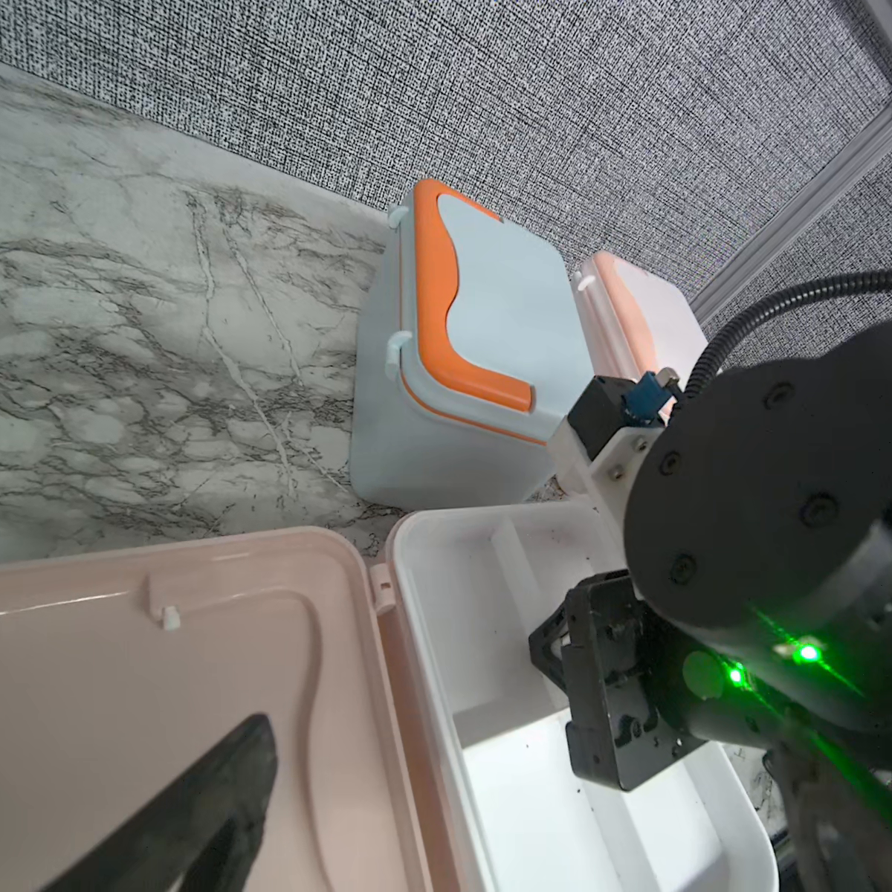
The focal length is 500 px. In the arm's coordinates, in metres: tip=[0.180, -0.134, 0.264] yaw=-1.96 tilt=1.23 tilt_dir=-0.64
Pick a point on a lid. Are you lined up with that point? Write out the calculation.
Lid: pixel (496, 366)
Spot straight below the gripper: (299, 812)
Offset right in the picture ≈ 0.052 m
Offset up in the picture ≈ 0.223 m
Picture right, in the arm's axes = (cos(yaw), sin(yaw)) = (cos(-1.96), sin(-1.96)) = (-0.379, -0.925)
Picture up, in the arm's axes = (-sin(yaw), cos(yaw)) = (0.925, -0.379)
Move = offset right × picture right + offset up × picture up = 0.052 × (-0.379, -0.925) + 0.223 × (0.925, -0.379) = (0.187, -0.133) m
Target = tip + move = (0.180, -0.134) + (0.187, -0.133) = (0.367, -0.267) m
Distance to move = √(0.187² + (-0.133)²) = 0.229 m
Lined up (within 0.02 m)? 0.229 ≥ 0.02, so no
